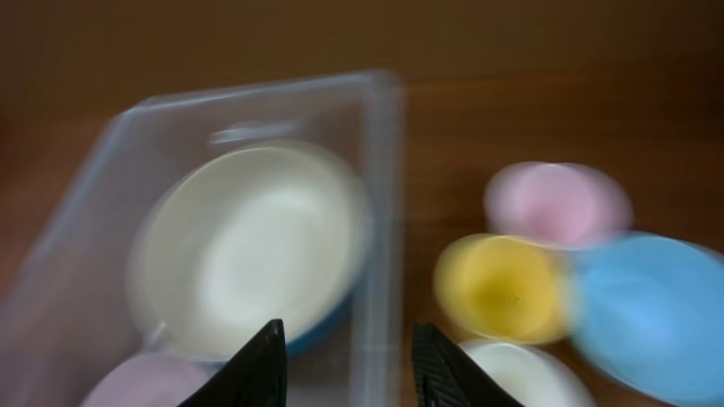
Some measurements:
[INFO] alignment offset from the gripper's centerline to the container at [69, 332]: left 31.3 centimeters, down 22.0 centimeters
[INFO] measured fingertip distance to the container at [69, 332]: 44.3 centimeters
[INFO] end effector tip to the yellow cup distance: 23.9 centimeters
